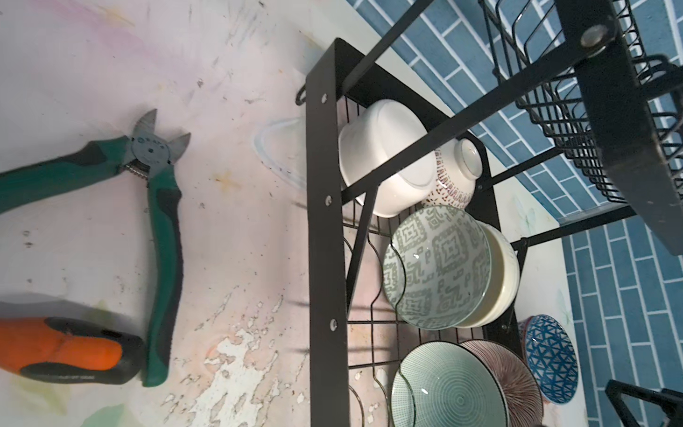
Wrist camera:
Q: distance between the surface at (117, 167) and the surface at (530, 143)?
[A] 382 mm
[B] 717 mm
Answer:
[B]
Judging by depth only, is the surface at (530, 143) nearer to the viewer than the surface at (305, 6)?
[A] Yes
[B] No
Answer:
[B]
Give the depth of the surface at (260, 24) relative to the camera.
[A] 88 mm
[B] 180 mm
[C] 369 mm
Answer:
[C]
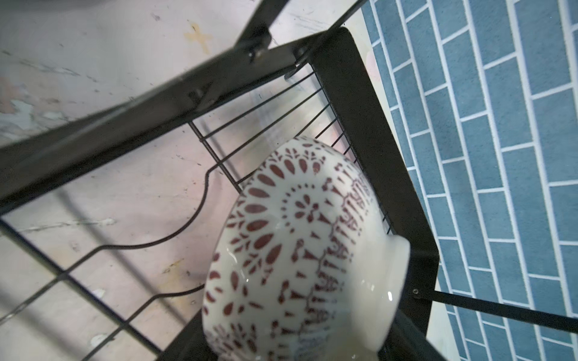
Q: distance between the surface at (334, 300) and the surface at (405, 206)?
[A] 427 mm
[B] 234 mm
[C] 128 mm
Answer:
[B]
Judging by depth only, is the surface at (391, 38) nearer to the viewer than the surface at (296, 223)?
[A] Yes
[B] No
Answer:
[B]
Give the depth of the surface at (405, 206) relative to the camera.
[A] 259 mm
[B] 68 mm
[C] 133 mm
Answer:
[A]
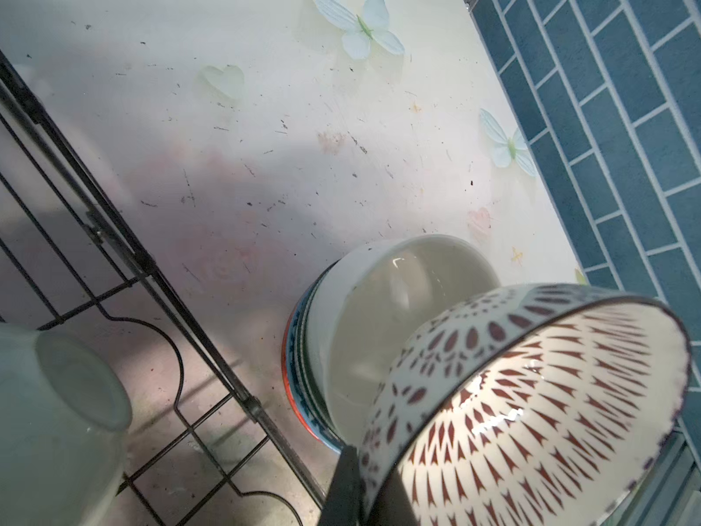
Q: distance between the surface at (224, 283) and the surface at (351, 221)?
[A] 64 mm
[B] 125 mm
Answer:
[B]
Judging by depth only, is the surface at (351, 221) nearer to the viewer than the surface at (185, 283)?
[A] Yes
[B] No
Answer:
[B]
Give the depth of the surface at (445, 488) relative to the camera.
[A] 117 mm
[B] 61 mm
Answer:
[A]
